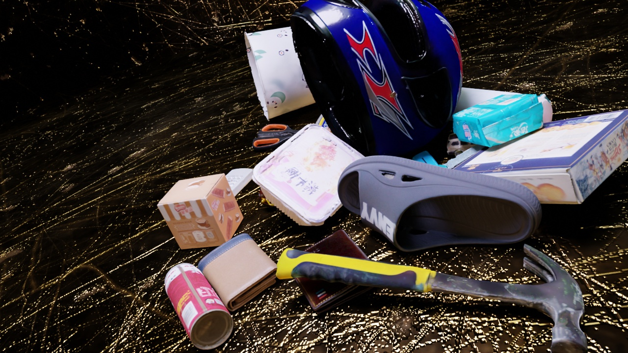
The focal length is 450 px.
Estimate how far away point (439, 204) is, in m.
0.526
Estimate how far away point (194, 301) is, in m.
0.554
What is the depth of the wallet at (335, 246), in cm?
58.9
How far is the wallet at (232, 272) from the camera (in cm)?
63.6
